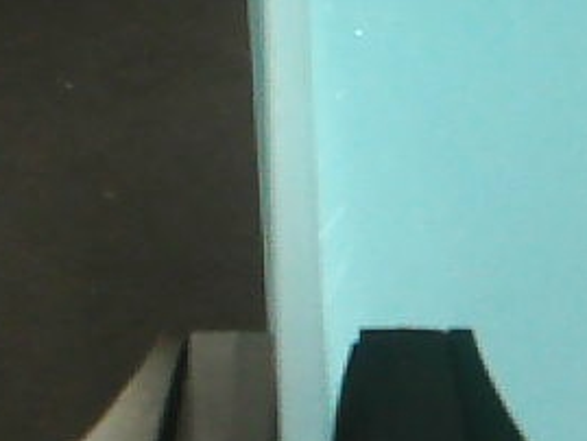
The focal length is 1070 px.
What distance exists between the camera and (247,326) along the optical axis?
0.65 metres

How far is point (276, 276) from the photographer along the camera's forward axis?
0.350 ft

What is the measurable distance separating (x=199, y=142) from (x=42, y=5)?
197 millimetres

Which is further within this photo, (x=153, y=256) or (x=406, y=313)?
(x=153, y=256)

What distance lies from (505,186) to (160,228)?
490 mm

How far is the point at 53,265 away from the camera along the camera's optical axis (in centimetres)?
66.0

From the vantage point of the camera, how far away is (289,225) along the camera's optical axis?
0.11 metres

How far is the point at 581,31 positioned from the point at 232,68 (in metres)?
0.58

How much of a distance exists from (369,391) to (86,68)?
715 mm

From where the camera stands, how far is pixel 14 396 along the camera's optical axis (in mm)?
598

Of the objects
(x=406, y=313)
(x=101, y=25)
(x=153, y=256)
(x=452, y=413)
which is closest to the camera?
(x=452, y=413)

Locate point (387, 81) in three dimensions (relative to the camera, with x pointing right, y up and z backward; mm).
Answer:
(19, 28, -215)

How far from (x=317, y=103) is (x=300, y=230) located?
4.37 inches

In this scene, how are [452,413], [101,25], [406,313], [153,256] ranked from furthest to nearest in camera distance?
[101,25]
[153,256]
[406,313]
[452,413]

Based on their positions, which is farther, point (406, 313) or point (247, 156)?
point (247, 156)

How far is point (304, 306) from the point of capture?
0.10 metres

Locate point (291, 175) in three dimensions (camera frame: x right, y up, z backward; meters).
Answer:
(0.000, 0.005, -0.110)

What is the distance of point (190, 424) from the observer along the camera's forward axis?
10.1 centimetres

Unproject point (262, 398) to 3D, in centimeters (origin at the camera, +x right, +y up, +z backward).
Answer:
(-0.3, -1.6, -10.2)

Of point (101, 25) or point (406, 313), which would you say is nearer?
point (406, 313)

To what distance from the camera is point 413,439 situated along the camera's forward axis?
0.09 meters

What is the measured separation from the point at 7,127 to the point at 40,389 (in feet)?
0.69

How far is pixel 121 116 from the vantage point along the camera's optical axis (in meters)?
0.74
